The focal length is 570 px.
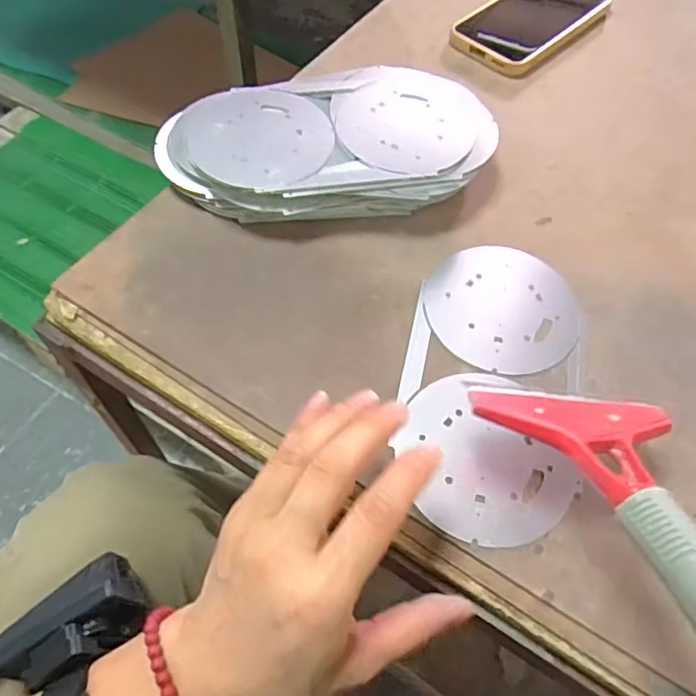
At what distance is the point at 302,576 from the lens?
0.720ft

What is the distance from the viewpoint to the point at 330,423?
0.250m

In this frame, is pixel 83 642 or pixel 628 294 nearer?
pixel 83 642

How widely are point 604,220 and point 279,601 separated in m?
0.335

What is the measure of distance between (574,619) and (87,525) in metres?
0.261

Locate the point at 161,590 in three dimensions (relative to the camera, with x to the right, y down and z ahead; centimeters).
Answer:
(-10.7, 13.8, 32.4)

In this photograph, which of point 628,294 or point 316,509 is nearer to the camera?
point 316,509

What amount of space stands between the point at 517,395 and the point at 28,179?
54.18 inches

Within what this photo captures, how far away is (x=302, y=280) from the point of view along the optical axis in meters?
0.359

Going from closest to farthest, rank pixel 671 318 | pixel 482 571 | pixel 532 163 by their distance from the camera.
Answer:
pixel 482 571 → pixel 671 318 → pixel 532 163

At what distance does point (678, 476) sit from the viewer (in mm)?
305

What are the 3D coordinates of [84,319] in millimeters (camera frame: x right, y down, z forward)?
(-160, -17, 344)

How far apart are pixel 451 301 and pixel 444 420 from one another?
3.24 inches

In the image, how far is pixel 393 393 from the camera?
0.320 m

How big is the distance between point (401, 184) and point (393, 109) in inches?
2.73

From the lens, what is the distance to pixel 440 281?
1.193ft

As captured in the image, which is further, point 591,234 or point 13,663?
point 591,234

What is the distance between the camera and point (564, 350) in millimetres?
342

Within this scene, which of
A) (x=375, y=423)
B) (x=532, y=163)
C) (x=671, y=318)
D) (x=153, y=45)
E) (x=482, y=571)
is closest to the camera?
(x=375, y=423)

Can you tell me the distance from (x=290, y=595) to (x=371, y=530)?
3.9cm

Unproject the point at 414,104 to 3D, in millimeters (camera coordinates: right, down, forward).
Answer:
(47, -173, 402)

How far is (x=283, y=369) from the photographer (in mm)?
325

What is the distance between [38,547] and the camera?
1.020 feet
